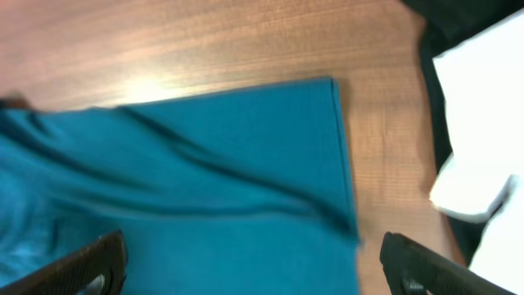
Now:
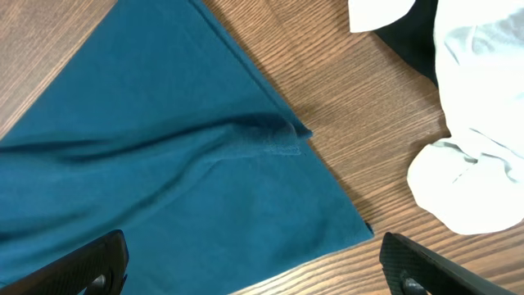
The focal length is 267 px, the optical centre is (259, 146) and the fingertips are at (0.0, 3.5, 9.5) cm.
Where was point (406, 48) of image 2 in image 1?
[466, 242]
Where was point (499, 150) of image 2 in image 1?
out of view
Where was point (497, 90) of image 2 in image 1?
out of view
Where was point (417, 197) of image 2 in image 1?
out of view
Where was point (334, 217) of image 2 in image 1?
out of view
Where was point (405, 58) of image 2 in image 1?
[461, 245]
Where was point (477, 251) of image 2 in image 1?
out of view
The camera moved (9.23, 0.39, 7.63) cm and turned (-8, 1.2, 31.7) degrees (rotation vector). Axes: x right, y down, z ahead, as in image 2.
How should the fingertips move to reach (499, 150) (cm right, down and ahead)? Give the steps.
In image 1: out of view, so can't triangulate
Estimated depth ≈ 19.5 cm
Right of the camera ≈ 17.8 cm
Down from the camera ≈ 0.3 cm
Offset = (right, down, depth) − fingertips = (17.8, 0.3, 19.5) − (0.0, 3.5, 9.5) = (17.8, -3.2, 10.0) cm
If I closed now, would that point be between the fingertips? no
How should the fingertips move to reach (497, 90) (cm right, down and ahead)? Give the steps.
In image 1: out of view, so can't triangulate
Estimated depth ≈ 17.8 cm
Right of the camera ≈ 16.1 cm
Down from the camera ≈ -3.8 cm
Offset = (right, down, depth) − fingertips = (16.1, -3.8, 17.8) − (0.0, 3.5, 9.5) = (16.1, -7.3, 8.3) cm
If I closed now, would that point be between the fingertips? no
